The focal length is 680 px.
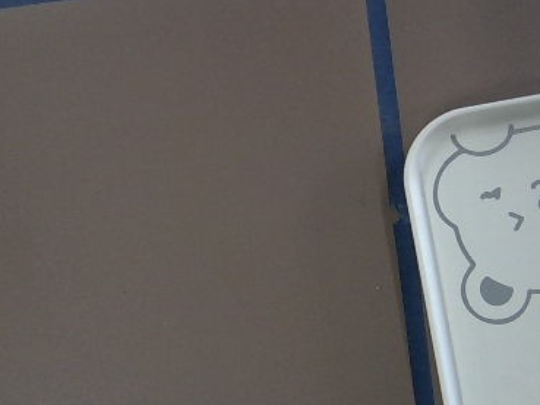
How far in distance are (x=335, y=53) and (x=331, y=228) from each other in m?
0.090

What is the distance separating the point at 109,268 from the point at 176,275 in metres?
0.035

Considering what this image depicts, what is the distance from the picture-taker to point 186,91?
35.4 centimetres

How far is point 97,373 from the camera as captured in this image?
358 millimetres

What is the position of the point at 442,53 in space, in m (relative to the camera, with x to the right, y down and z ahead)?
(0.088, -0.076, 0.346)

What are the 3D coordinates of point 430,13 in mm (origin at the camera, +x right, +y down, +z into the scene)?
(82, -96, 346)

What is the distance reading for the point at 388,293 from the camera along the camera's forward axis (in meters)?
0.347

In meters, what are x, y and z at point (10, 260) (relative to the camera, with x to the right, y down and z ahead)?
(-0.136, 0.031, 0.360)

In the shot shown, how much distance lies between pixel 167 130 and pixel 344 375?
0.512ft

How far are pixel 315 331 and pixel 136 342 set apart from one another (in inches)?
3.68

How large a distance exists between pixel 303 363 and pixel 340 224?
0.074m

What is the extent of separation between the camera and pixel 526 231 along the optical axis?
0.340 m

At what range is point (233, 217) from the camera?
13.90 inches

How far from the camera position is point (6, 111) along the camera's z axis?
0.360 meters

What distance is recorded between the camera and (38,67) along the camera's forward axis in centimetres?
35.9

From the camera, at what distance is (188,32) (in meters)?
0.354

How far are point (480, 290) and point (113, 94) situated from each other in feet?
0.701

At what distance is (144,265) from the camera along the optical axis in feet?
1.169
